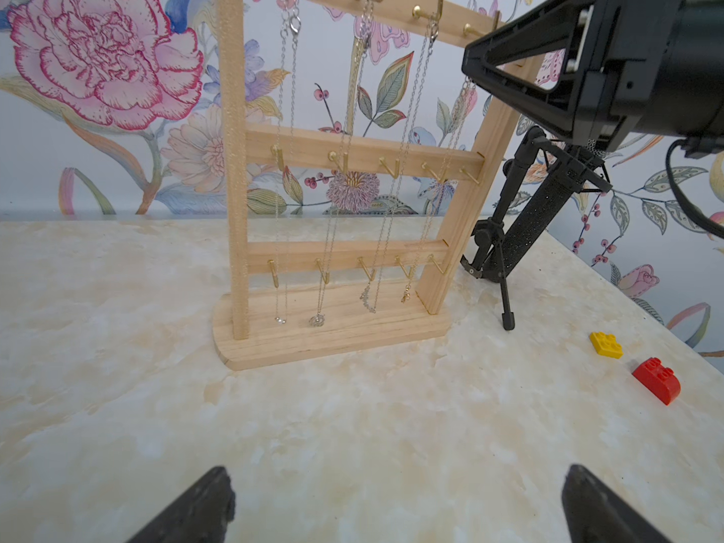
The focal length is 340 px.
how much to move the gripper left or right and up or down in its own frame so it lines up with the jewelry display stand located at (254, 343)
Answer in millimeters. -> Go 131 millimeters left and 88 millimeters down.
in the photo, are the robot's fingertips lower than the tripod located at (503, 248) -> Yes.
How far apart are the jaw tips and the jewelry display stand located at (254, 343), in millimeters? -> It's 250 millimeters.
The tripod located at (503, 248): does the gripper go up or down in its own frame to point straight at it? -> The gripper should go down.
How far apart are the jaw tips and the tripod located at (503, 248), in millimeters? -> It's 429 millimeters.
